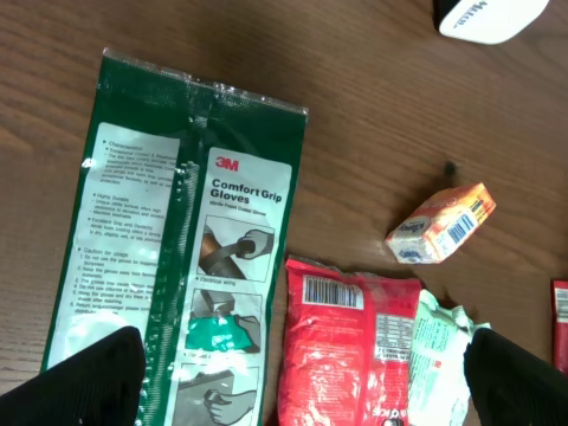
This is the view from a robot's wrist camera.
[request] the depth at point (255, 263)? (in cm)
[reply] ~26.5 centimeters
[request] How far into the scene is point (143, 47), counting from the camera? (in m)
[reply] ~0.267 meters
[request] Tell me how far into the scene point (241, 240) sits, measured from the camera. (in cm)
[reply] ~26.2 centimeters
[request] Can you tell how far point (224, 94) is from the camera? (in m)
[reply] ~0.268 meters
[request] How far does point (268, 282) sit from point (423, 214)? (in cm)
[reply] ~13.0 centimeters
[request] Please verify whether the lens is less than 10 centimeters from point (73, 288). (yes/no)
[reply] no
